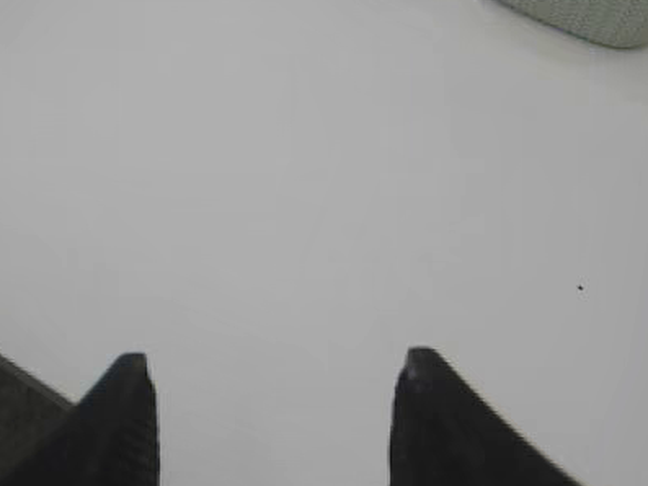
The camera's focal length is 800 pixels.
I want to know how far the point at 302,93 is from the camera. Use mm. It's roughly 467 mm from the lens.
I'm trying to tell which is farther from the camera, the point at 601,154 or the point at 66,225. The point at 601,154 is the more distant one.
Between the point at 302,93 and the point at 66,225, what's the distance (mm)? Around 157 mm, point to point.
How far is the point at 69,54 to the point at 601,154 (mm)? Estimated: 314 mm.
